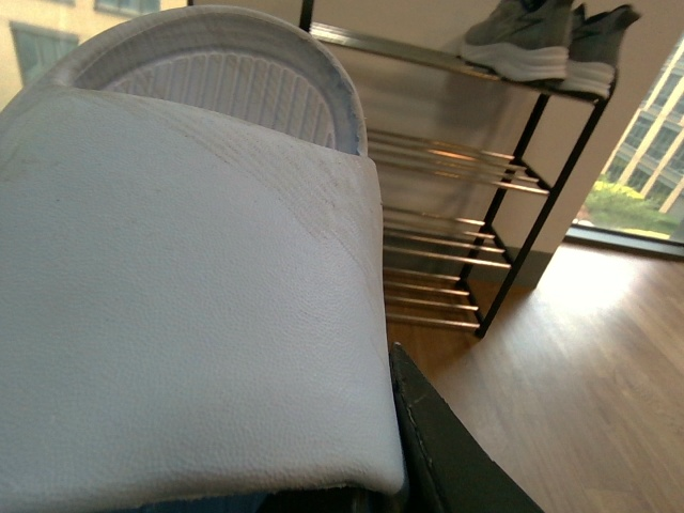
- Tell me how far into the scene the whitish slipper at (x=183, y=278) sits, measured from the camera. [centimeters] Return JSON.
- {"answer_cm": 6.3}
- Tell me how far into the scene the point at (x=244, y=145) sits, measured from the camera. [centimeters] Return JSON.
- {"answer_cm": 7.6}
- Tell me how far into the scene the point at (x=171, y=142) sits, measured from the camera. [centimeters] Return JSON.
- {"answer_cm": 7.3}
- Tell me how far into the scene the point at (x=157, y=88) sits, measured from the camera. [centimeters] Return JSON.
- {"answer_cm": 10.2}
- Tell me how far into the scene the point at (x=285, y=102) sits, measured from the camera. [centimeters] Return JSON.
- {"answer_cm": 10.9}
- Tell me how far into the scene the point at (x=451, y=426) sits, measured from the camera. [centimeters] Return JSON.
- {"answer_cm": 7.0}
